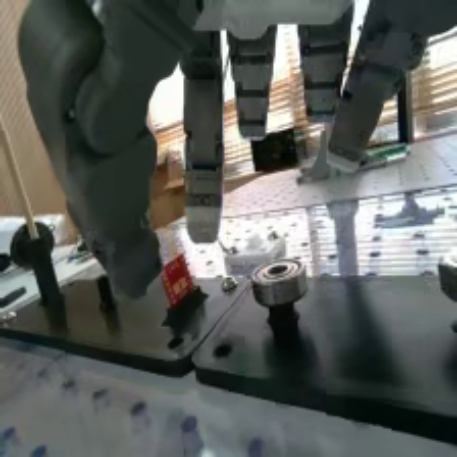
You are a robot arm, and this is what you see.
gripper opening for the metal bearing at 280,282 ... 22 mm.
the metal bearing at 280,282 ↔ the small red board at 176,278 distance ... 64 mm.
